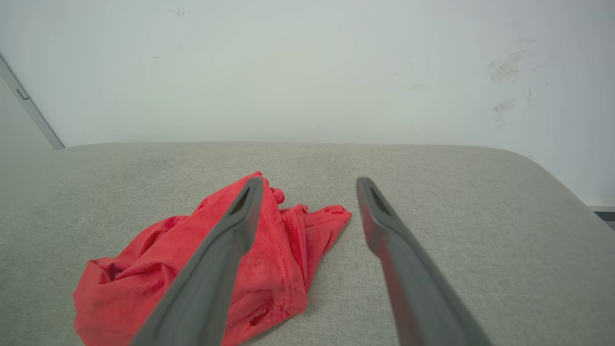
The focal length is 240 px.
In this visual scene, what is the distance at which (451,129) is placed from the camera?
1.914 ft

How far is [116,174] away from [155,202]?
148mm

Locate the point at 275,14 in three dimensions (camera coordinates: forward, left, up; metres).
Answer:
(0.506, 0.067, 0.342)

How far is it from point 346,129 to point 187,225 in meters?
0.503

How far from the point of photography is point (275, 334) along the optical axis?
195 millimetres

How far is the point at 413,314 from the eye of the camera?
0.059 meters

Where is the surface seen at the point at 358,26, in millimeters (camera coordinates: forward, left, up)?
(495, -111, 308)

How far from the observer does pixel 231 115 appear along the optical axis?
2.138 feet

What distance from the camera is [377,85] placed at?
1.816 feet

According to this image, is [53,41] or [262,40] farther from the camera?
[53,41]

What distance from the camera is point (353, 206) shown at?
0.305 metres

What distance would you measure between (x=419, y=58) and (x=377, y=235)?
0.554 metres

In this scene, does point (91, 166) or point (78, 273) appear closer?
point (78, 273)

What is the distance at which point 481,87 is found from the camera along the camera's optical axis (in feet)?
1.709

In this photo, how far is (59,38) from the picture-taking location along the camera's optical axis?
603 mm

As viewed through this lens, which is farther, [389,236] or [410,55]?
[410,55]

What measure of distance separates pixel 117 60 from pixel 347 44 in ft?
2.009

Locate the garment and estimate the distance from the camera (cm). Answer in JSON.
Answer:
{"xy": [158, 269], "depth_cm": 17.1}
